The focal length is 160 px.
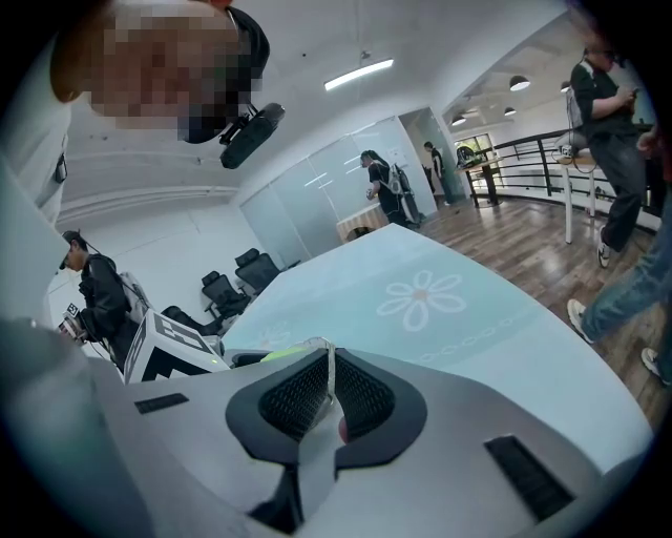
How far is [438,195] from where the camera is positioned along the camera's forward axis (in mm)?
3567

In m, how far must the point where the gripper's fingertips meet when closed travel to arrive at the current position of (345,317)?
0.204

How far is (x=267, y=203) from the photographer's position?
3344 mm

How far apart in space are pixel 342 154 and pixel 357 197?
929 millimetres

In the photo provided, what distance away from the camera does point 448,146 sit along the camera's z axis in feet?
7.984

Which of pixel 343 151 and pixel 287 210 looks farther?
pixel 287 210

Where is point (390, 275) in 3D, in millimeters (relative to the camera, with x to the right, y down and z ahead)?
(130, 15, 362)

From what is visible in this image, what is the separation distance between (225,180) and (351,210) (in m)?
3.205

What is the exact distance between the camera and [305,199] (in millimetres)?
3248

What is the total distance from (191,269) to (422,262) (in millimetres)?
3147

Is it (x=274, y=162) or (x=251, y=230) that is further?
(x=251, y=230)

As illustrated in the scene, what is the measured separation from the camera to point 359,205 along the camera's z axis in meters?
3.184

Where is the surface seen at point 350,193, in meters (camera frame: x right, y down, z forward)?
(0.317, -1.578, 3.119)

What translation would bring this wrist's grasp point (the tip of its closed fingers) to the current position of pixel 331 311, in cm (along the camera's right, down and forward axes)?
(-0.1, 4.2, 24.4)

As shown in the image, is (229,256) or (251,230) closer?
(229,256)

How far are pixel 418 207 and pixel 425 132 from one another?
196.0 cm

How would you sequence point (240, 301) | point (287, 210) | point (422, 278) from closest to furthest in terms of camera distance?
point (422, 278), point (240, 301), point (287, 210)

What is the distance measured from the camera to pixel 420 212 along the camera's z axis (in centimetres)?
304.5

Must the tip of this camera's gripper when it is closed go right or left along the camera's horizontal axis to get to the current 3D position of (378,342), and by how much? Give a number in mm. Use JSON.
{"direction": "right", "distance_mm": 70}

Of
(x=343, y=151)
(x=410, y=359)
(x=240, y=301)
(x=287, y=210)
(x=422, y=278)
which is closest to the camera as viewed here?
(x=410, y=359)

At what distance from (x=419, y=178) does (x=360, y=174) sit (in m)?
1.242

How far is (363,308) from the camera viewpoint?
0.302 metres

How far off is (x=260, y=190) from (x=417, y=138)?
3.985 m

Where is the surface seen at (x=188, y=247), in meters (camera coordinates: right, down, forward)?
(-2.555, -0.382, 2.173)

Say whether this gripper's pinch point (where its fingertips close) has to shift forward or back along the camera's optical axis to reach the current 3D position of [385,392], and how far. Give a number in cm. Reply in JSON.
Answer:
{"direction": "back", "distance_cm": 3.0}

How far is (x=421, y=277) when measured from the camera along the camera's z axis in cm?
29.2

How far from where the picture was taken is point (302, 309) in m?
0.422
